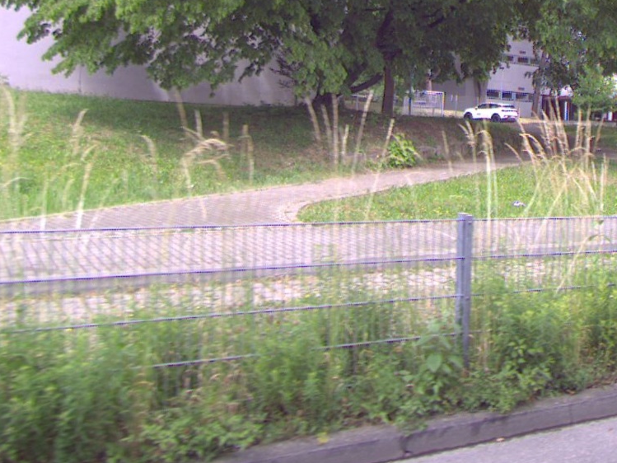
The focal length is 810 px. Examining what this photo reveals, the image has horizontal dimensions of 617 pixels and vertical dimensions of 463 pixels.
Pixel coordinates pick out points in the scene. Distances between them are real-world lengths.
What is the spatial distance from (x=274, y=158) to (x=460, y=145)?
5.27 metres

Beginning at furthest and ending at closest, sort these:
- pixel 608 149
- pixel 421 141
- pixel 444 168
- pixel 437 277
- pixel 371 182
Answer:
pixel 608 149 > pixel 421 141 > pixel 444 168 > pixel 371 182 > pixel 437 277

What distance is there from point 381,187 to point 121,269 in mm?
5474

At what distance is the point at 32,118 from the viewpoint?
1416cm

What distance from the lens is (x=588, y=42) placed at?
15.5 m

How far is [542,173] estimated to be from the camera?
14605mm

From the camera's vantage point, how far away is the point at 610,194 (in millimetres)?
13441

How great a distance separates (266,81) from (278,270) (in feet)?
65.8

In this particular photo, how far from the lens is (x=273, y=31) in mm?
15368

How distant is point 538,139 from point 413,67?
5.17m

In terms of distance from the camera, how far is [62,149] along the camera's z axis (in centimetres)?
1341

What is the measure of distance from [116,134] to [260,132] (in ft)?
9.22

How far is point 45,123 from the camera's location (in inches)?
556

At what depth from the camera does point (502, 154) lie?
16819mm

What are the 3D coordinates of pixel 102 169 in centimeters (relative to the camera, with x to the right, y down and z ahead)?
(-314, -95, 1302)

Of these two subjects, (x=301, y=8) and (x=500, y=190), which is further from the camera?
(x=301, y=8)

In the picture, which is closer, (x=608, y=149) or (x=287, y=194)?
(x=287, y=194)

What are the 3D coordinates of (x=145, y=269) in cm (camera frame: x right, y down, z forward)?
(-142, 31, 751)

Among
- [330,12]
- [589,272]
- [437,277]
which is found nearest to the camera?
[589,272]

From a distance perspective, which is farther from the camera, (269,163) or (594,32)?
(594,32)

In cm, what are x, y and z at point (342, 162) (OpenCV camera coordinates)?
(64, -122, 1504)

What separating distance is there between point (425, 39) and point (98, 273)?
17391 mm

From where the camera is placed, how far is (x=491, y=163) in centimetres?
1522
